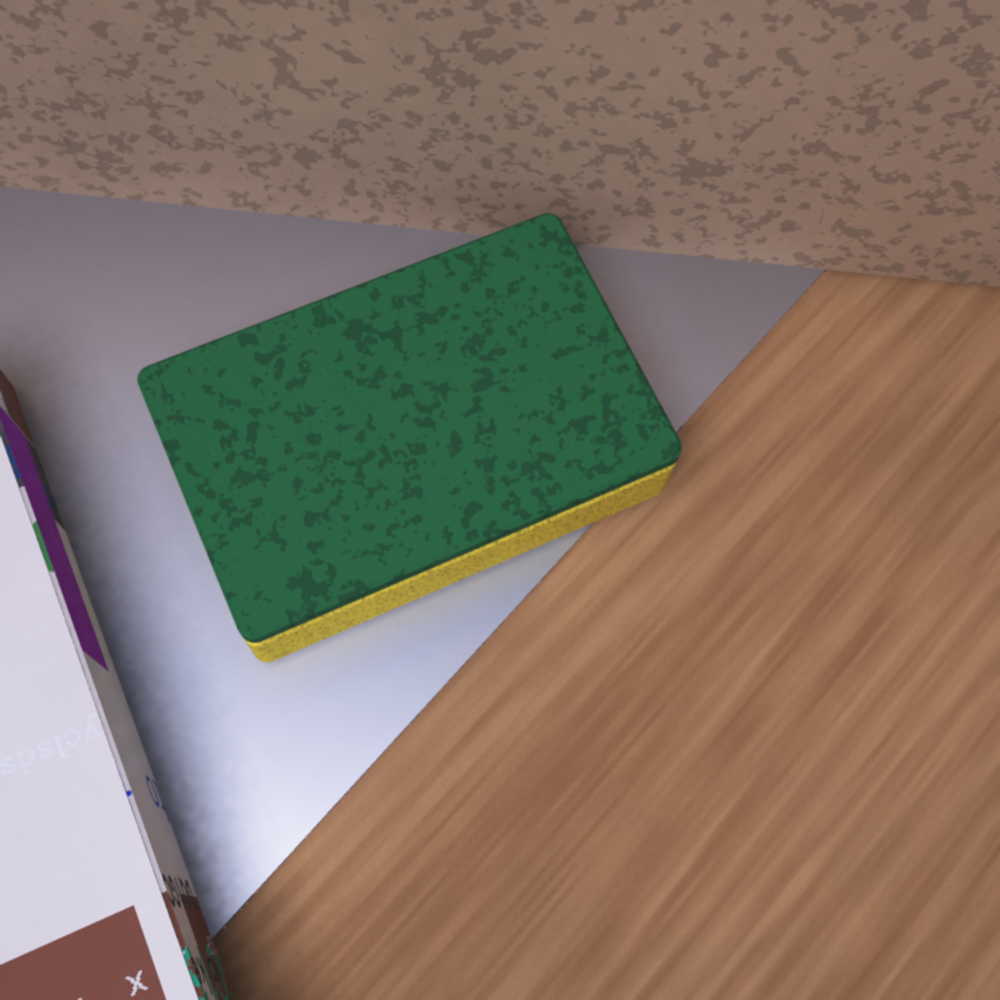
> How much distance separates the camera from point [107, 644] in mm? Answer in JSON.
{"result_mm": 298}
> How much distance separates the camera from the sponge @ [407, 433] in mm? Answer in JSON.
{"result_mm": 289}
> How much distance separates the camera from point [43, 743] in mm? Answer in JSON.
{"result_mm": 257}
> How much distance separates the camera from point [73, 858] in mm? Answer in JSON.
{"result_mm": 250}
